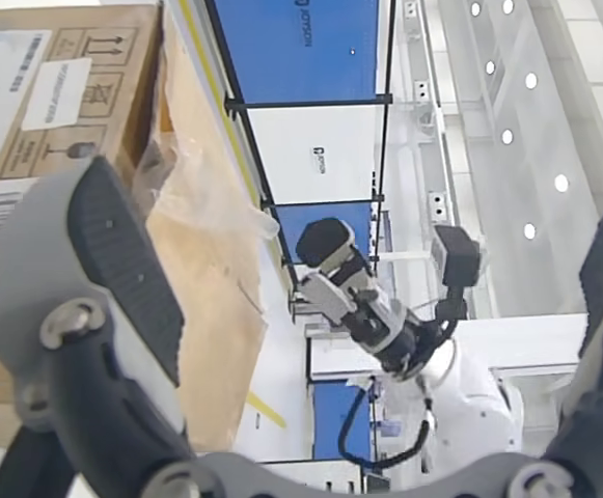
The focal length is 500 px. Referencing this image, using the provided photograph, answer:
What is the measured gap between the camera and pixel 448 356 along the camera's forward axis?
0.471m

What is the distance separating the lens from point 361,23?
8.596 ft

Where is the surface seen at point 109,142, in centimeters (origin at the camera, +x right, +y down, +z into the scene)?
(-10.2, -5.7, 27.0)

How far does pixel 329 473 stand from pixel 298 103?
2302mm

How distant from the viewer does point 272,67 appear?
2997mm

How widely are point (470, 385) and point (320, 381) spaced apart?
586.4 cm

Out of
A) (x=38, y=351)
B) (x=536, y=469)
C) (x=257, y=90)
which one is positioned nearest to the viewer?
(x=536, y=469)

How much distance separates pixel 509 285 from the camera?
6189 millimetres

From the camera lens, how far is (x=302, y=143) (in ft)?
11.882

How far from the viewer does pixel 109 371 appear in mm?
84

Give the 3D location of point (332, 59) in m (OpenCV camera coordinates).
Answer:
(0.182, -1.142, 2.880)

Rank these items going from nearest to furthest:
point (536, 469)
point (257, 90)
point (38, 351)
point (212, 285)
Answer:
point (536, 469), point (38, 351), point (212, 285), point (257, 90)

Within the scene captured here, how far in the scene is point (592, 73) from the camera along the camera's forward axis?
16.251ft

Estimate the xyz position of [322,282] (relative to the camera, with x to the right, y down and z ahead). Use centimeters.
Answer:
(1.9, 2.9, 44.4)

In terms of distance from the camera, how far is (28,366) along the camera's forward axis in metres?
0.089

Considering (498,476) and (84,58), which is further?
(84,58)

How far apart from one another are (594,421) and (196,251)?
1.039ft

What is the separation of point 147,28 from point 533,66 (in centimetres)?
669.4

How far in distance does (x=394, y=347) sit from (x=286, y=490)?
403 mm

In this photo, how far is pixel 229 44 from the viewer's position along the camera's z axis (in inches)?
112.21

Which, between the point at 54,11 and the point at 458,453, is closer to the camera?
the point at 54,11

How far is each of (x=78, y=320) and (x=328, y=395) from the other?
625.8 centimetres

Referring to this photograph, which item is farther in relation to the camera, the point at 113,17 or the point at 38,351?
the point at 113,17
